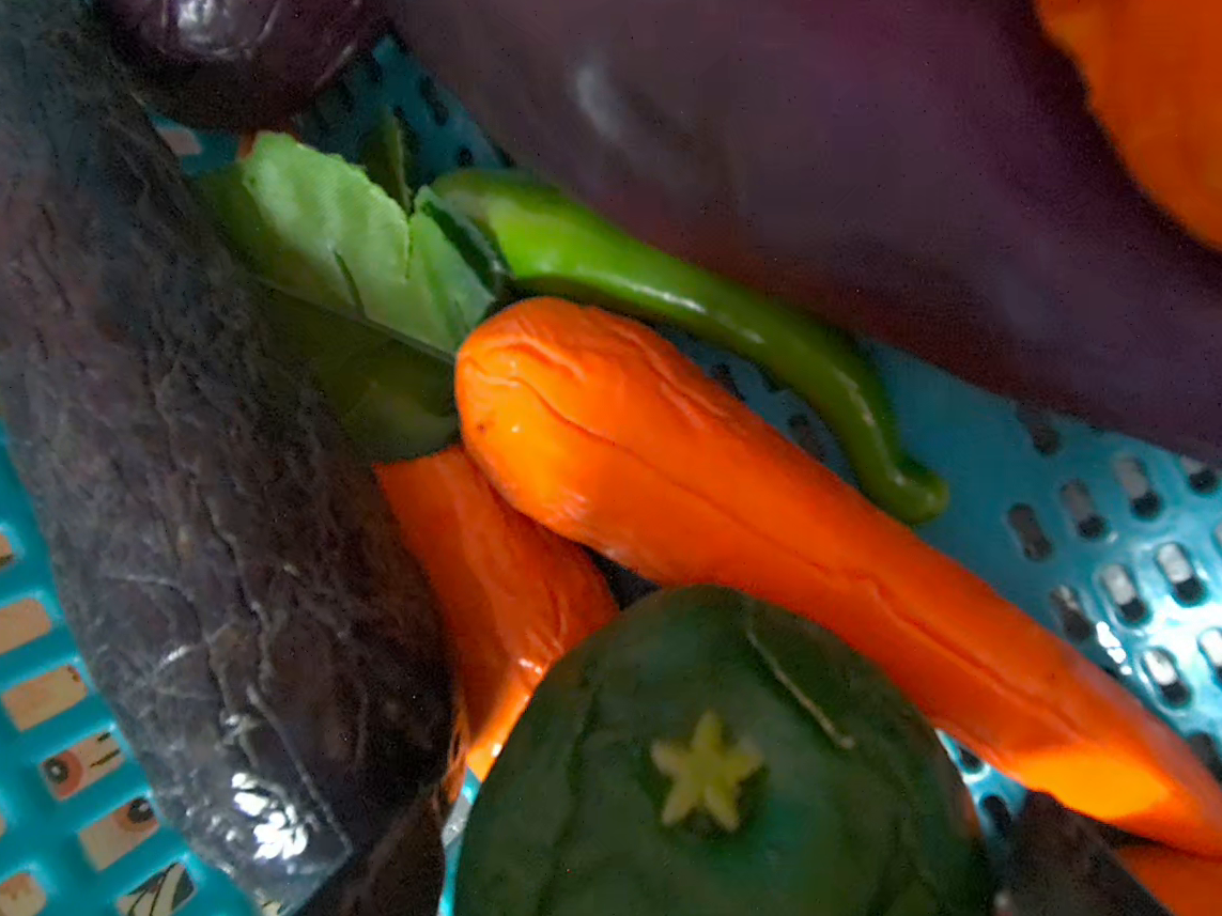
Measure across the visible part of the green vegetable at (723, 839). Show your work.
True size ≈ 5.7 cm
Edge pixels: (465, 839), (978, 839)
Size in pixels = 978 - 465 = 513 px
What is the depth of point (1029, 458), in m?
0.121
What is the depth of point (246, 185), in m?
0.111
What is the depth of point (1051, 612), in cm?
12.4
